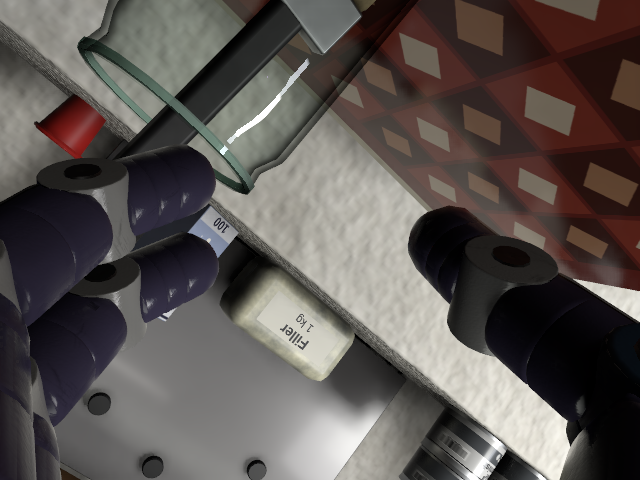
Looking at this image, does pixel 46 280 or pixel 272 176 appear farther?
pixel 272 176

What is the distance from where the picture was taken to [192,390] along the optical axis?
0.831 meters

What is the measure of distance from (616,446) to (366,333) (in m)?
0.694

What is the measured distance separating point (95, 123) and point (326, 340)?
16.94 inches

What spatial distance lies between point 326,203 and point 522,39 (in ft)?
1.265

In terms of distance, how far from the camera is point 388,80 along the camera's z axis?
1.272ft

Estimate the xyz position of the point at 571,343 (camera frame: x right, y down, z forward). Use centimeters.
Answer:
(4.1, 1.7, 8.7)

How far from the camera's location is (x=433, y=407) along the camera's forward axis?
999 mm

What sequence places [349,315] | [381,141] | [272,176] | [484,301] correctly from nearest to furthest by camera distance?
[484,301] < [381,141] < [272,176] < [349,315]

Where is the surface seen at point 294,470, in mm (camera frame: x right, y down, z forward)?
(-44, 394, 899)

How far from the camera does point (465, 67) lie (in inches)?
12.37

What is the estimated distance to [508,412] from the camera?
0.751 metres

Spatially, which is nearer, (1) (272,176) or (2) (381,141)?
(2) (381,141)

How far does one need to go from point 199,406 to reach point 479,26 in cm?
72.9

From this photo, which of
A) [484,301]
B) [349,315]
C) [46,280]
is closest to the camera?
[46,280]

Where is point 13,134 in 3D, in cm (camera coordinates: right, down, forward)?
(-42.7, -14.7, 73.3)

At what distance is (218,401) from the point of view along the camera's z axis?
84.6 cm

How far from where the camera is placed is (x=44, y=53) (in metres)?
0.524

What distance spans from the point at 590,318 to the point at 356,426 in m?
0.902

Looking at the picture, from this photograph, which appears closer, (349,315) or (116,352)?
(116,352)

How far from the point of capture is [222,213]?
2.204ft

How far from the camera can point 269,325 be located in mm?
736

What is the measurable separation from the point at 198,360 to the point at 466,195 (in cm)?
53.8
